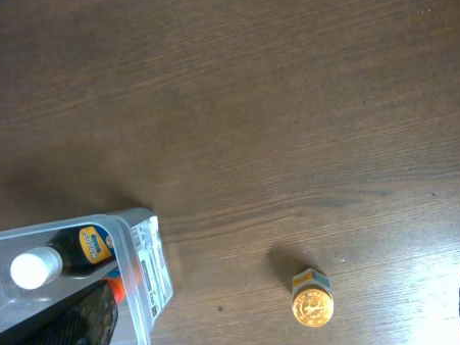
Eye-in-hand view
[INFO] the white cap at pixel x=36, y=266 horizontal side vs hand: left
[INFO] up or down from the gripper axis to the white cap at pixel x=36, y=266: down
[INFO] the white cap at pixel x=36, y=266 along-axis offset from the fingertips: 13.1 cm
